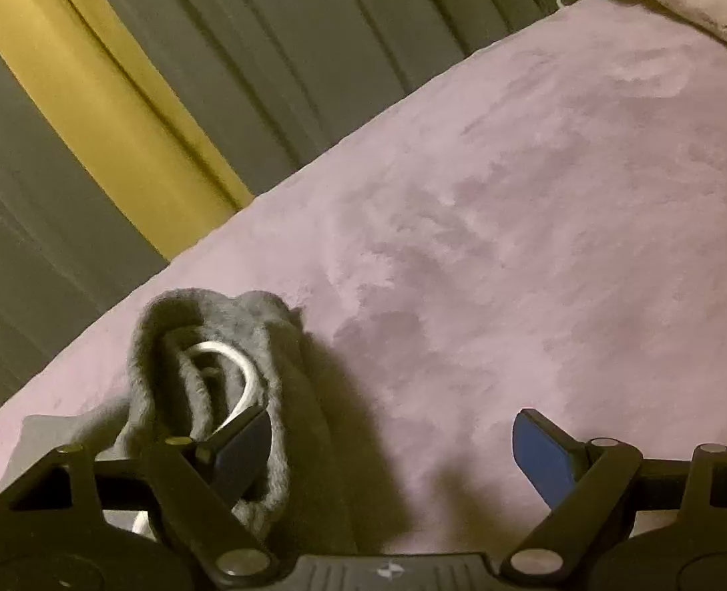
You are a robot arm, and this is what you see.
Which of the point at <657, 214> and the yellow strip at <70, 55> is the camera farther from? Reply in plain English. -> Seen from the camera, of the point at <657, 214> and the yellow strip at <70, 55> the further one is the yellow strip at <70, 55>.
For the point at <385, 127> and the point at <149, 187>, whose distance to the camera is larger? Reply in plain English. -> Comparing how far the point at <385, 127> and the point at <149, 187> are from the camera, the farther is the point at <149, 187>.
